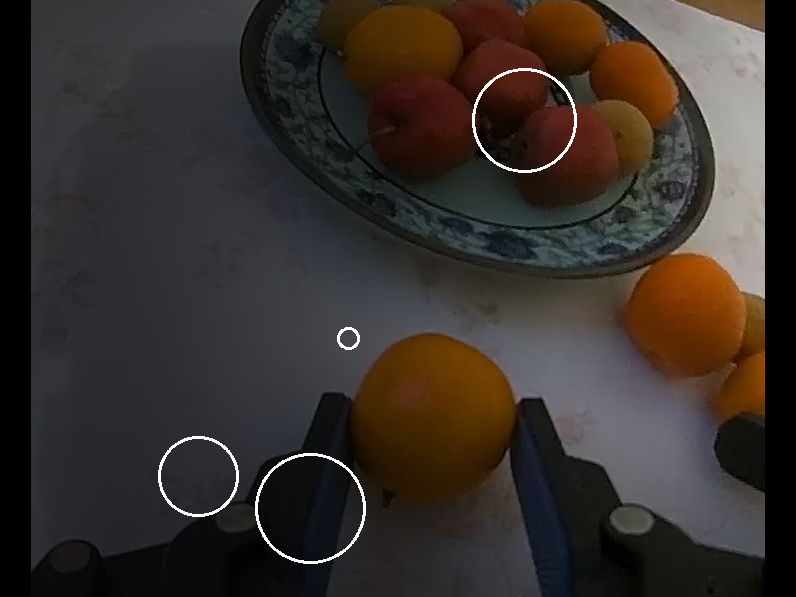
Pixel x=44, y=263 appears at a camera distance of 13.7 cm.
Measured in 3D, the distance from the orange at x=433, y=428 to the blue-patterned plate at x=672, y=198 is 12.8 cm.
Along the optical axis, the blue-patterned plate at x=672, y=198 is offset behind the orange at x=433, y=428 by 7.3 cm.
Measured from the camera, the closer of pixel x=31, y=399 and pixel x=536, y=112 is pixel x=31, y=399.
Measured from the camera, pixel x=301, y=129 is 16.4 cm away.
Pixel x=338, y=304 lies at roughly 14.9 cm from the camera.
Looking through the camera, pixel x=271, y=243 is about 15.4 cm away.
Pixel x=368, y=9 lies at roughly 17.6 cm from the camera.
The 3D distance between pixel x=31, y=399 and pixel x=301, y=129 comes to 10.8 cm.
